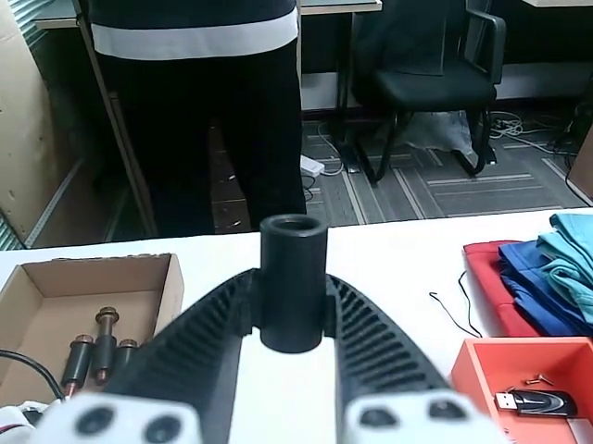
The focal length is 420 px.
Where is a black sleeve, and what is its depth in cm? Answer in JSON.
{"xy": [293, 244], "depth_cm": 12.9}
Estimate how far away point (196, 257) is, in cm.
47.5
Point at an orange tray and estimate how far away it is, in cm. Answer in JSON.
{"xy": [518, 378], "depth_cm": 35.3}
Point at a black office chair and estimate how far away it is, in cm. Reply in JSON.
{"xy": [425, 55], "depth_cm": 161.6}
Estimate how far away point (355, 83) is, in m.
1.75
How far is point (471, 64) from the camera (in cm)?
162.8
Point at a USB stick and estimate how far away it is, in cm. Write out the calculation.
Pixel: (525, 401)
Endpoints: (534, 415), (536, 391)
Size in pixels = √((536 - 534)² + (415 - 391)²) = 24 px
Real size ≈ 1.9 cm
Depth = focal length · real size / size in pixels = 420 · 1.9 / 24 = 33.2 cm
